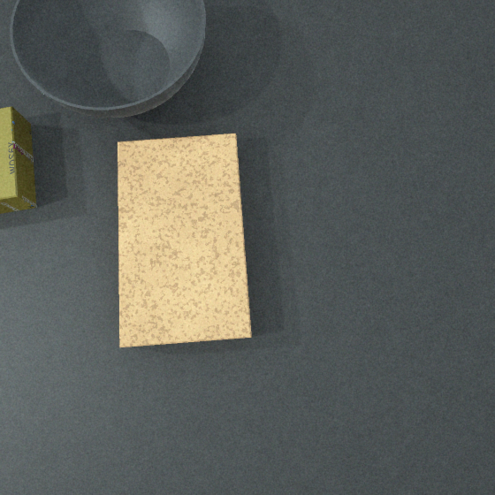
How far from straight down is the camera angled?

12°

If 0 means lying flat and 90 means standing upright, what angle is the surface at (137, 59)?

0°

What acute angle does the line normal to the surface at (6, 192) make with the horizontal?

89°

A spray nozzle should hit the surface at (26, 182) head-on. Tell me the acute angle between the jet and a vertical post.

90°

